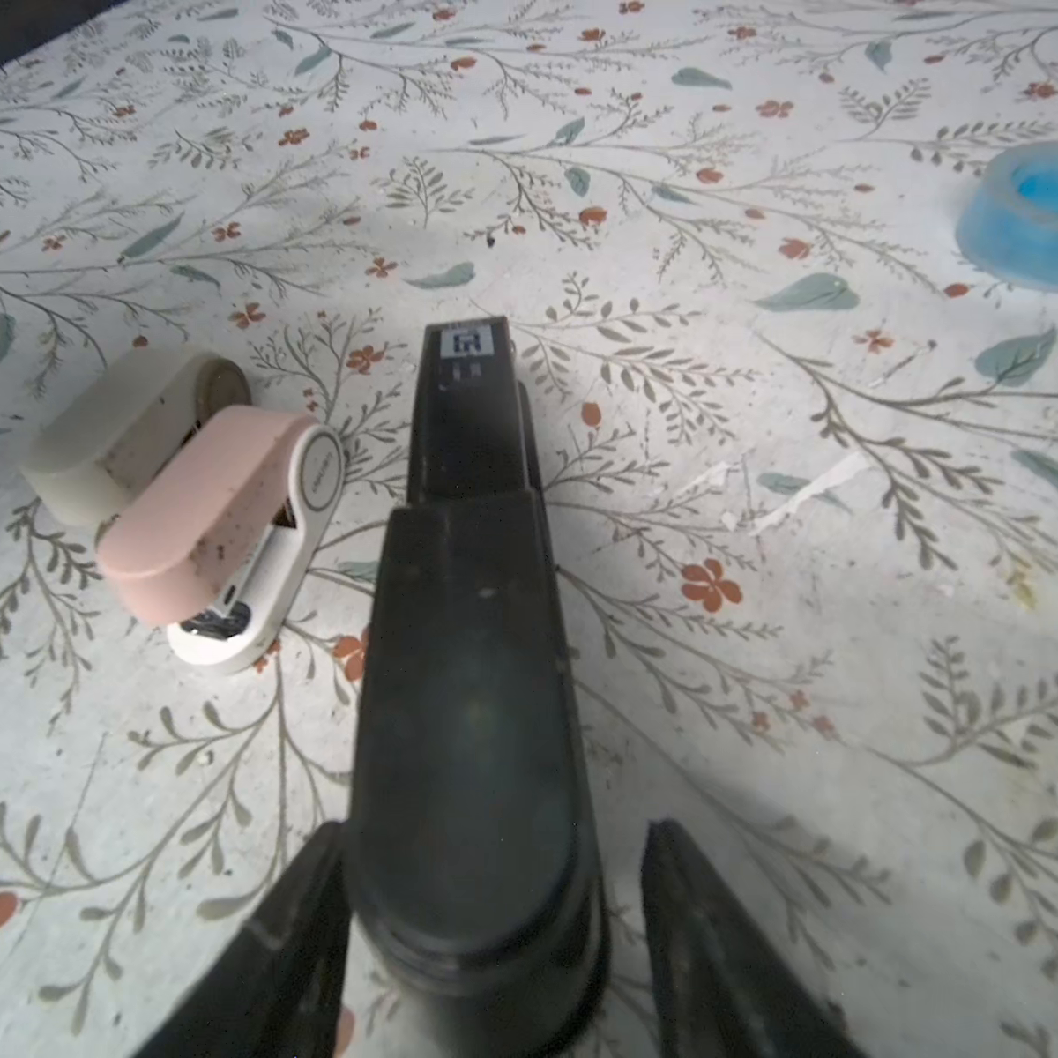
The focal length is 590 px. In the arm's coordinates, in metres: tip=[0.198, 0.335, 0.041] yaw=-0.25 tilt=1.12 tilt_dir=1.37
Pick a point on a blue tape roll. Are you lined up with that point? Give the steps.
Blue tape roll: pixel (1039, 222)
Spot straight below the gripper: (493, 853)
Offset right in the picture ≈ 0.168 m
Offset up in the picture ≈ 0.158 m
Picture right, in the arm's axes = (cos(yaw), sin(yaw)) = (cos(-0.25), sin(-0.25)) = (0.969, -0.247)
Picture up, in the arm's axes = (-sin(yaw), cos(yaw)) = (0.247, 0.969)
Move = offset right · picture right + offset up · picture up = 0.168 · (0.969, -0.247) + 0.158 · (0.247, 0.969) = (0.202, 0.112) m
New position = tip + move = (0.198, 0.335) + (0.202, 0.112) = (0.400, 0.447) m
Length of the move = √(0.202² + 0.112²) = 0.231 m
Lined up (within 0.02 m)? 0.231 ≥ 0.02, so no
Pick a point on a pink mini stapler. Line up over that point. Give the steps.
Pink mini stapler: pixel (205, 553)
Spot straight below the gripper: (493, 853)
Offset right in the picture ≈ -0.063 m
Offset up in the picture ≈ 0.055 m
Picture right, in the arm's axes = (cos(yaw), sin(yaw)) = (cos(-0.25), sin(-0.25)) = (0.969, -0.247)
Picture up, in the arm's axes = (-sin(yaw), cos(yaw)) = (0.247, 0.969)
Move = offset right · picture right + offset up · picture up = -0.063 · (0.969, -0.247) + 0.055 · (0.247, 0.969) = (-0.047, 0.069) m
New position = tip + move = (0.198, 0.335) + (-0.047, 0.069) = (0.151, 0.404) m
Length of the move = √((-0.047)² + 0.069²) = 0.083 m
Lined up already (within 0.02 m)? 0.083 ≥ 0.02, so no
